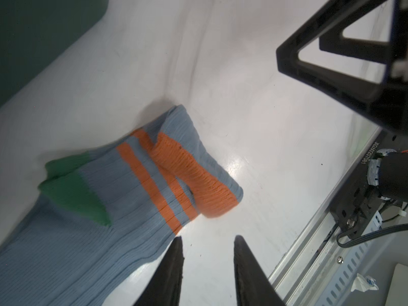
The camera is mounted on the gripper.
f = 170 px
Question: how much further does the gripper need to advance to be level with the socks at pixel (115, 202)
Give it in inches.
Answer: 1.9

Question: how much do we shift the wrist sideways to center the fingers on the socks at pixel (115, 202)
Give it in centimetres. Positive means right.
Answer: -7.5

